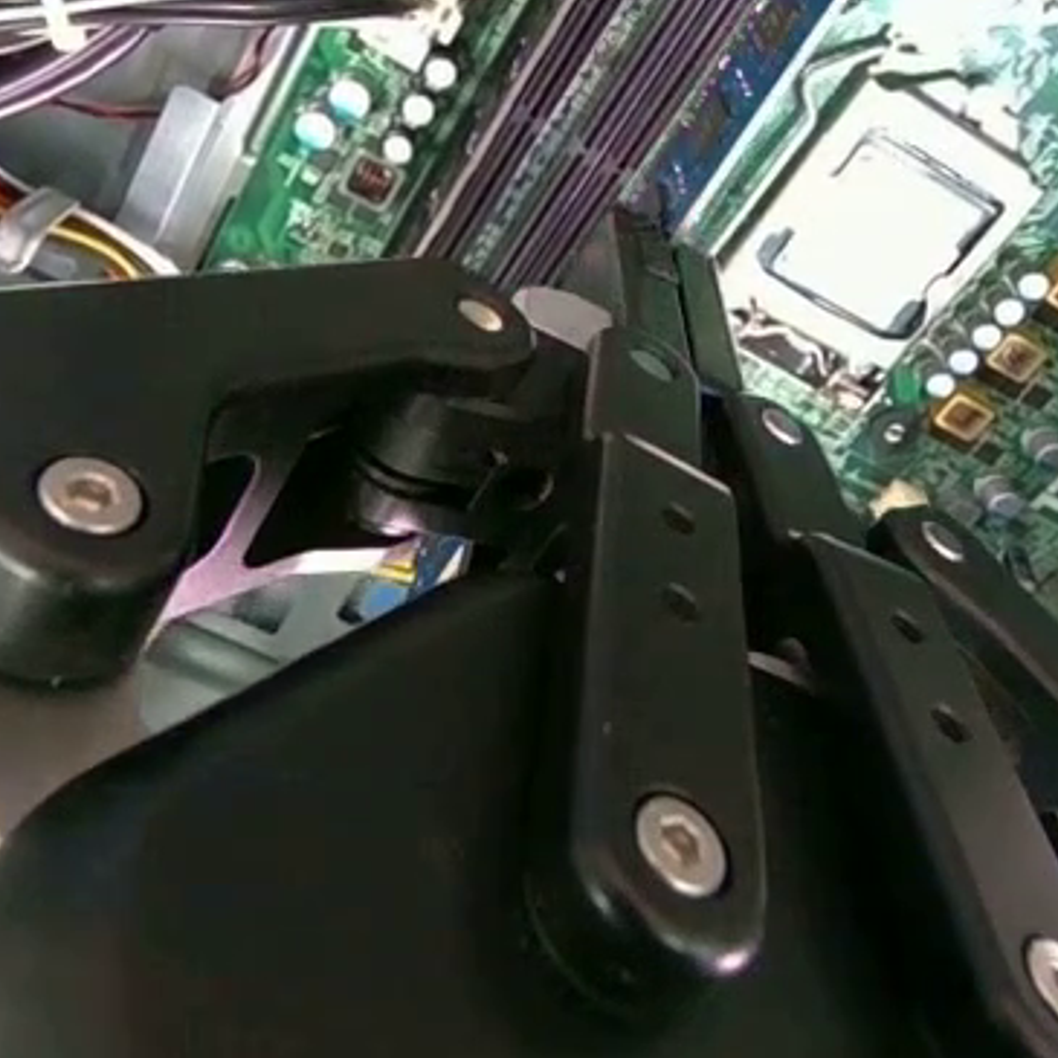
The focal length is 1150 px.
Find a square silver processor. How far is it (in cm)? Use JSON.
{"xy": [900, 201], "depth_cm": 23.4}
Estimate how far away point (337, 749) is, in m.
0.07
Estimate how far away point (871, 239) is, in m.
0.24
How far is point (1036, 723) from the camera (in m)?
0.10
